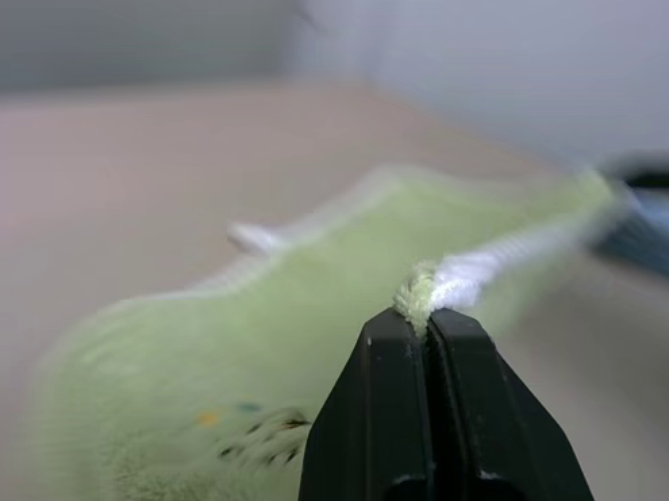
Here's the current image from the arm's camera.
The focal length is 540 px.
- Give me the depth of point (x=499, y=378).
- 6.9 centimeters.
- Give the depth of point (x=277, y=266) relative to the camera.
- 35.9 centimeters.
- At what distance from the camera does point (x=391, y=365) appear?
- 7.1 centimeters.
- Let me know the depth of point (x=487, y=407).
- 6.4 centimeters.
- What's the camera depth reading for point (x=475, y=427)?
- 6.1 centimeters.
